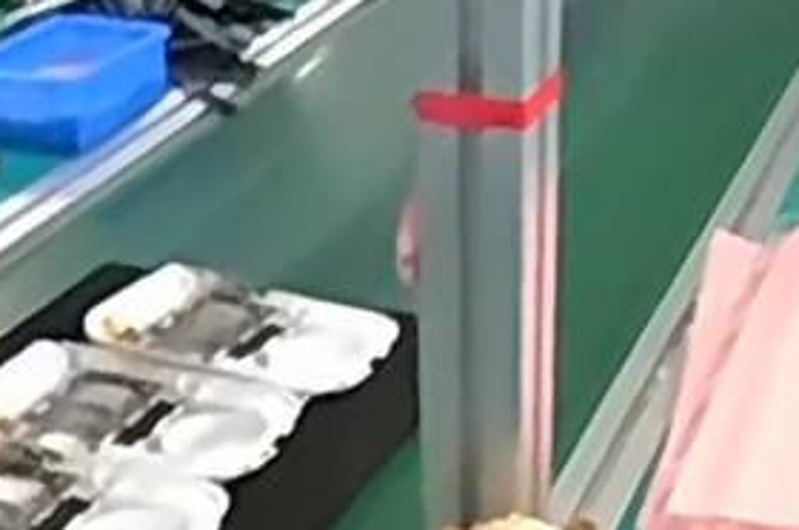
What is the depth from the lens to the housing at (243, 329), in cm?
96.7
